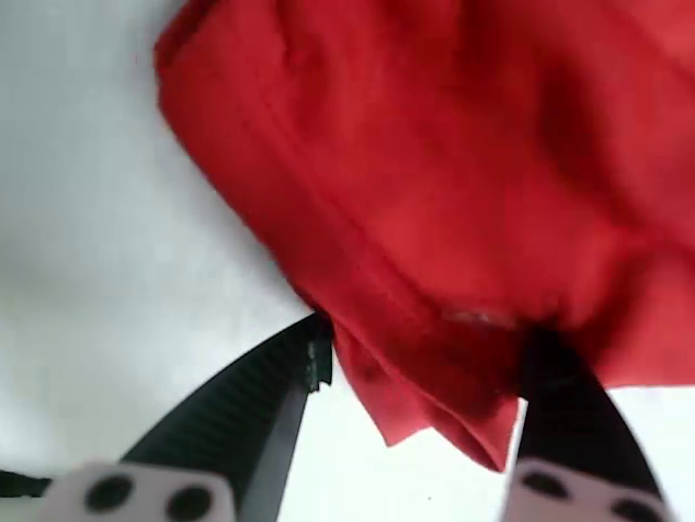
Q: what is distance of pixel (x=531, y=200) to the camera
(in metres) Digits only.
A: 0.103
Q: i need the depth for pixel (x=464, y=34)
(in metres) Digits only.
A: 0.089
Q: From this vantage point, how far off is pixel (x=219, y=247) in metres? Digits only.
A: 0.118
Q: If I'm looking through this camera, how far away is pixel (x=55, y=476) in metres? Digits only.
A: 0.176
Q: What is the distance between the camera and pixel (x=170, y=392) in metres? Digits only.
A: 0.146
